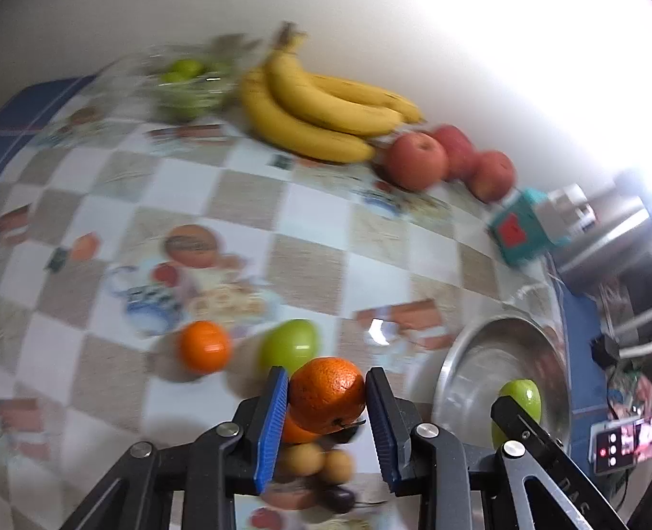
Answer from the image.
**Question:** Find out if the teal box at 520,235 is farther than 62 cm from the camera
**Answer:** nope

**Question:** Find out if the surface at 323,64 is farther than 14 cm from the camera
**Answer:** yep

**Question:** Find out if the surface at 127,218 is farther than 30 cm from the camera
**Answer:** nope

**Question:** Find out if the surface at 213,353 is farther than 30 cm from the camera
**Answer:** nope

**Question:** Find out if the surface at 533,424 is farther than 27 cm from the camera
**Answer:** nope

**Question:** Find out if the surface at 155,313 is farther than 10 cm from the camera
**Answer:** yep

